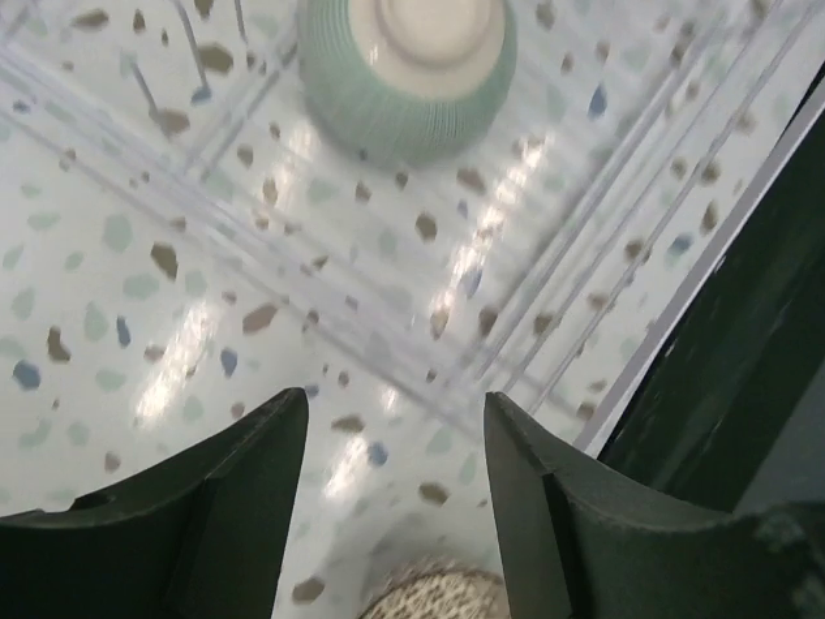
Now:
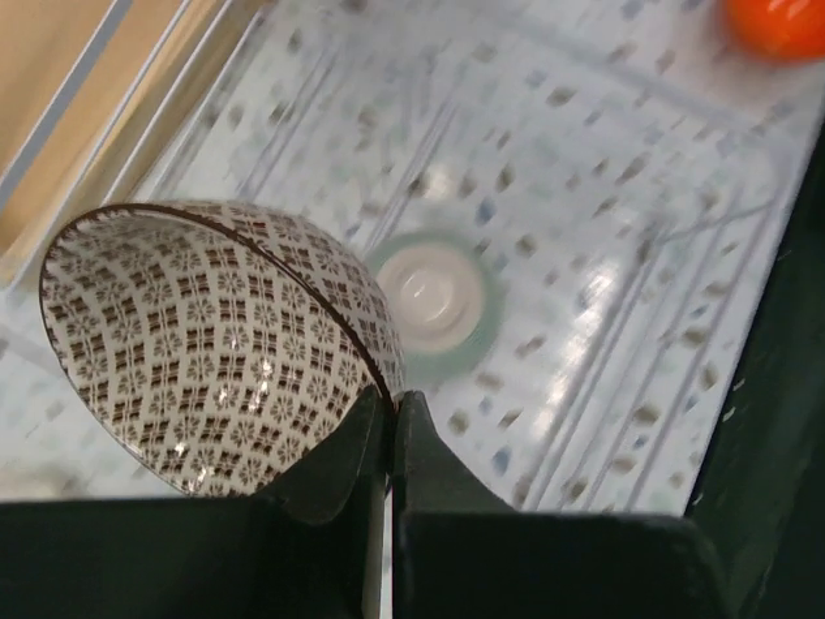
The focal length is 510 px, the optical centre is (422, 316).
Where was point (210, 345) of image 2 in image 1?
out of view
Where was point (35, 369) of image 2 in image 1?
out of view
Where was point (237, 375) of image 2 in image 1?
out of view
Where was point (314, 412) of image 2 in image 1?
out of view
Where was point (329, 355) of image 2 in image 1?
out of view
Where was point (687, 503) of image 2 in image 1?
[656, 353]
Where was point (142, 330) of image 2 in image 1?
out of view
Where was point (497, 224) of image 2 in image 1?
out of view
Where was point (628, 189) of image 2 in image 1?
out of view
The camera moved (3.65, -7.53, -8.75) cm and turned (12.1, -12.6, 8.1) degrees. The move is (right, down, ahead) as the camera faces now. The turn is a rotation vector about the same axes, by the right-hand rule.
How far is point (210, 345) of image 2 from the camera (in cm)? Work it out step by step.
Match in image 1: out of view, so can't triangulate
Estimated depth: about 17.2 cm
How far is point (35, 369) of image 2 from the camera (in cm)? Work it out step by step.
Match in image 1: out of view, so can't triangulate
Estimated depth: about 40.2 cm
